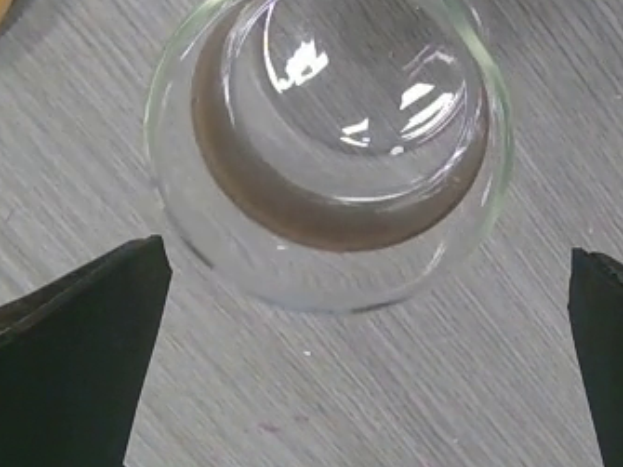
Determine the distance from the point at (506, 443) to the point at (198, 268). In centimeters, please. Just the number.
15.4

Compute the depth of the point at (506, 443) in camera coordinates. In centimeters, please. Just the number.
32.0

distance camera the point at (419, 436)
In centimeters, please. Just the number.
32.4

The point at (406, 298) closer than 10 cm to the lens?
No.

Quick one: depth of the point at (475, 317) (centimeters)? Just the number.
29.8

